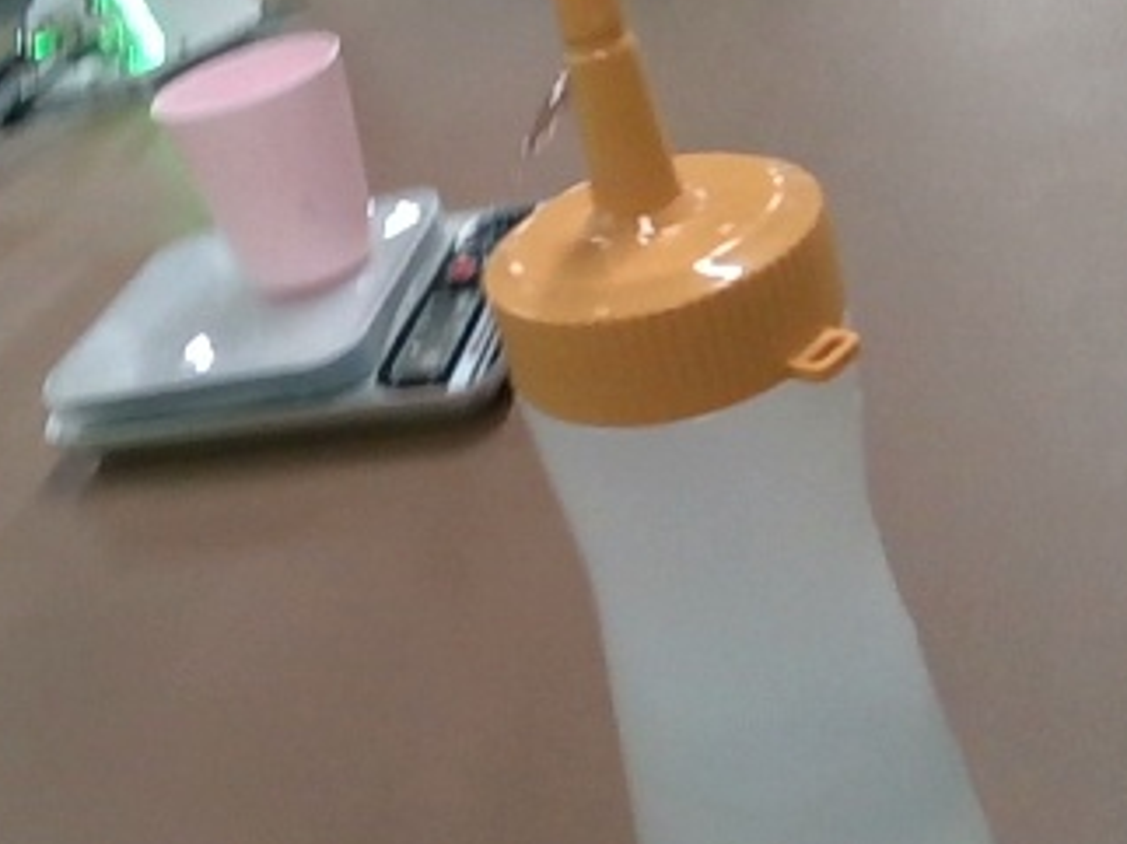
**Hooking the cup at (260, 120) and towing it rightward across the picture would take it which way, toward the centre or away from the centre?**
Toward the centre.

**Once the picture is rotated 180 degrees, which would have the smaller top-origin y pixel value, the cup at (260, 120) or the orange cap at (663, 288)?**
The orange cap.

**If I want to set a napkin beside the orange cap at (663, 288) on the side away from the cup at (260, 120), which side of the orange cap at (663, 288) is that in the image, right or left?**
Right.

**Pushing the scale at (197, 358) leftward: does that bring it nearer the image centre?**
No.

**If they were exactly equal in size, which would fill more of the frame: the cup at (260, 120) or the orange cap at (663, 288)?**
The orange cap.

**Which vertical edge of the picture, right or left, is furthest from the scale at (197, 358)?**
Right.

